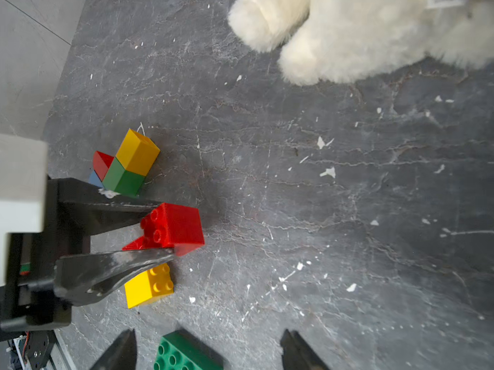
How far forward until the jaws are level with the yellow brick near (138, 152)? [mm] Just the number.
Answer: 215
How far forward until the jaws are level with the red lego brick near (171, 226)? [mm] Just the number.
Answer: 98
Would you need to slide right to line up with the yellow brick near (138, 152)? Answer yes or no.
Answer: No.
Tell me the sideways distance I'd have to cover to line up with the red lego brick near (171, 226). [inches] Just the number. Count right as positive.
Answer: -1.3
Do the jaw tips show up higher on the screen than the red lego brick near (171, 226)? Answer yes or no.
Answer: No.
